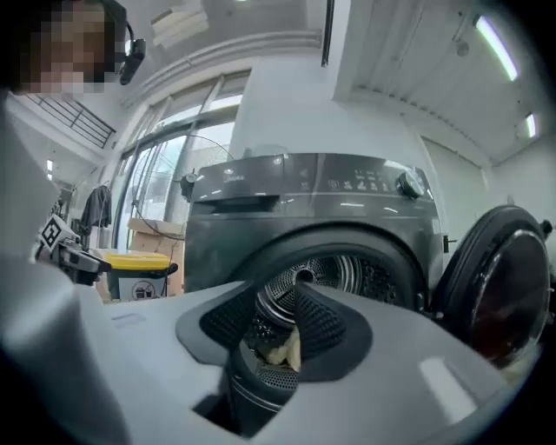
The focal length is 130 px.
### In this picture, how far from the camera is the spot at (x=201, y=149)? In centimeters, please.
167.1

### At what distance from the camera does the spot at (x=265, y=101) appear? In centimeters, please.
128.3

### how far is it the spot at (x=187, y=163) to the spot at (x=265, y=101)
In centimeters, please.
137.2

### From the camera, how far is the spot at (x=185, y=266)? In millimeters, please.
223

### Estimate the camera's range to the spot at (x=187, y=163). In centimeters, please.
163.5

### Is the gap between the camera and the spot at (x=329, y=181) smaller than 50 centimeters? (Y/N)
Y

